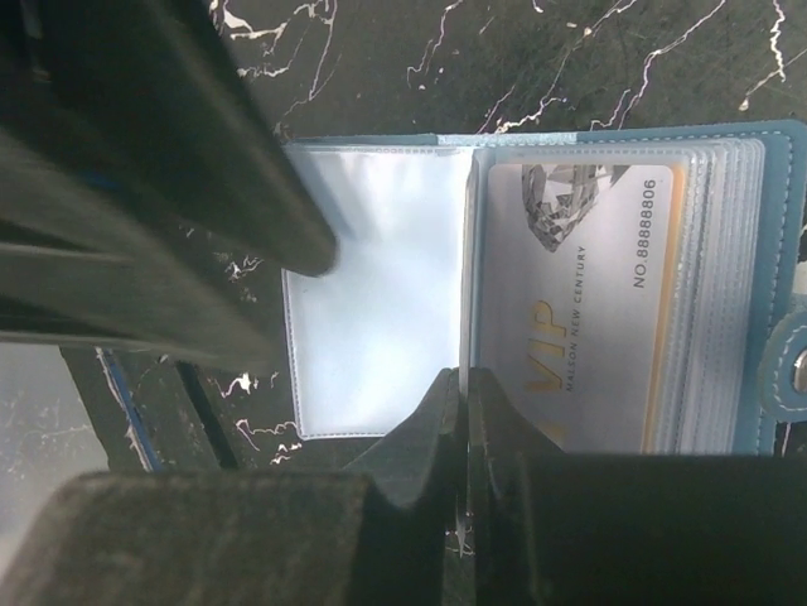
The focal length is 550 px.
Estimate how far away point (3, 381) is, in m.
0.46
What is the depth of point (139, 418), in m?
0.34
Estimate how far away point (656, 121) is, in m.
0.14
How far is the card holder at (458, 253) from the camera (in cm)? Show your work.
Real size ≈ 14.0 cm
Edge pixels: (286, 305), (789, 286)
Size in pixels = √((789 - 286)² + (305 - 286)²) = 503 px
Distance from the camera = focal length · real size / size in pixels = 550 · 14.0 / 503 = 15.3 cm
